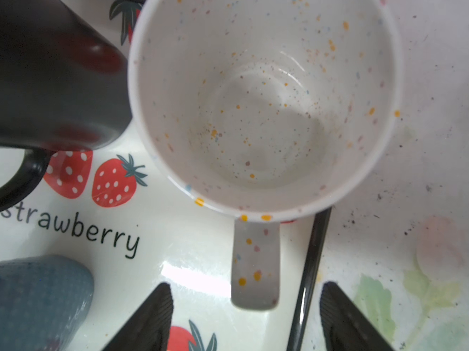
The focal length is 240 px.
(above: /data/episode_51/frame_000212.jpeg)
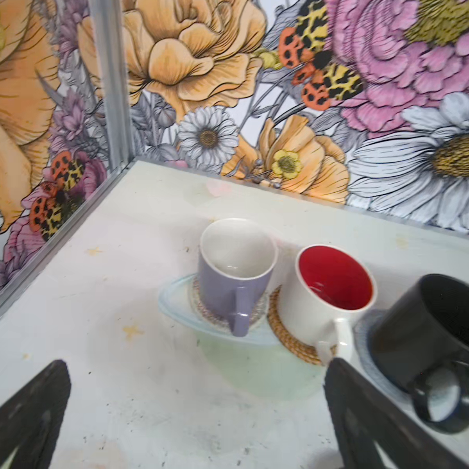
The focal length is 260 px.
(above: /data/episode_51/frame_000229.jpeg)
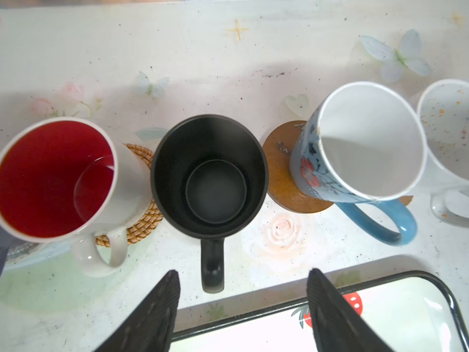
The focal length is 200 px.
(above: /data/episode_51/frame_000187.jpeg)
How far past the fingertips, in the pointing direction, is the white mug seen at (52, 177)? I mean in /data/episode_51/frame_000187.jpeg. 94 millimeters
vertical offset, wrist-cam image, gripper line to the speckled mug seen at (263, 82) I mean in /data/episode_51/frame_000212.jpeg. up: 58 millimeters
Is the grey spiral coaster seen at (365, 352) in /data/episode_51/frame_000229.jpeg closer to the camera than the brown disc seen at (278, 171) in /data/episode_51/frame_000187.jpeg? no
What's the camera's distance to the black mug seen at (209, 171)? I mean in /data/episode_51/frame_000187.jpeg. 231 millimeters
